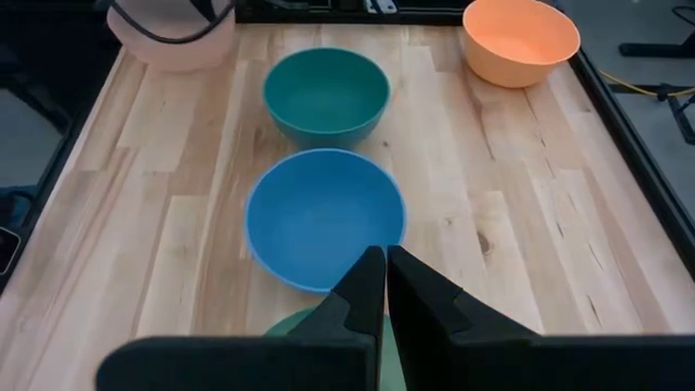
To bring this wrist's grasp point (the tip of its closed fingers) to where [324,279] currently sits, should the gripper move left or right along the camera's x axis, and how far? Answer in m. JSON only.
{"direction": "left", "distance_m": 0.035}

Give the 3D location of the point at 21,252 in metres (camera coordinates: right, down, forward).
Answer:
(-0.342, 0.056, 0.365)

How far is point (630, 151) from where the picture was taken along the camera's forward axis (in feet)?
1.538

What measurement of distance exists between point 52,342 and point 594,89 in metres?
0.744

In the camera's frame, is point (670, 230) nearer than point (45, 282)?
No

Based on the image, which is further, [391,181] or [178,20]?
[178,20]

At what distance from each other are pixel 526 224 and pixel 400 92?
25.3 cm

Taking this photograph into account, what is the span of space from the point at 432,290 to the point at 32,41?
2.739 feet

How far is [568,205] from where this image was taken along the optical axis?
1.403ft

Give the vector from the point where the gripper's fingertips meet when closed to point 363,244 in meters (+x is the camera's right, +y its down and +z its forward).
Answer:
(0.005, 0.030, 0.264)

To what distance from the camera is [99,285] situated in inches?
13.94

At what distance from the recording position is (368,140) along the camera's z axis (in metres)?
0.470

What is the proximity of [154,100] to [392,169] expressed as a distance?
34.7cm

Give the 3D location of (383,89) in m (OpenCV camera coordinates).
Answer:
(0.042, -0.132, 0.425)

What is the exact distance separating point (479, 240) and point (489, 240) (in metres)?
0.011

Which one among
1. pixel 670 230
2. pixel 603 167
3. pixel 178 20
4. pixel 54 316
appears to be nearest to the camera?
pixel 54 316

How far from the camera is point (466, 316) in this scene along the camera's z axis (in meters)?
0.063

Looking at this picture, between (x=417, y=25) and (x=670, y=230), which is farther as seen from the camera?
(x=417, y=25)

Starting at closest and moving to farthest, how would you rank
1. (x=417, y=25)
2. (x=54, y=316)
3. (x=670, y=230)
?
(x=54, y=316), (x=670, y=230), (x=417, y=25)

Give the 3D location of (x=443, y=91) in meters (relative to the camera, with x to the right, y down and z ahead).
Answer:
(0.142, -0.160, 0.525)

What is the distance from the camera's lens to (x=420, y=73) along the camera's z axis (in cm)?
54.6

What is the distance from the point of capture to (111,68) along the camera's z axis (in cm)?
52.4

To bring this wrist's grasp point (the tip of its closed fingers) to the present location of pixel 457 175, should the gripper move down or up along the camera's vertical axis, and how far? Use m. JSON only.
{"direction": "up", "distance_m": 0.048}

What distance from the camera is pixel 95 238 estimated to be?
0.381 metres

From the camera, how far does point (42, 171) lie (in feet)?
1.392

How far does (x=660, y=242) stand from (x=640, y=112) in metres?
1.795

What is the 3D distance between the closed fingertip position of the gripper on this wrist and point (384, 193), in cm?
25.8
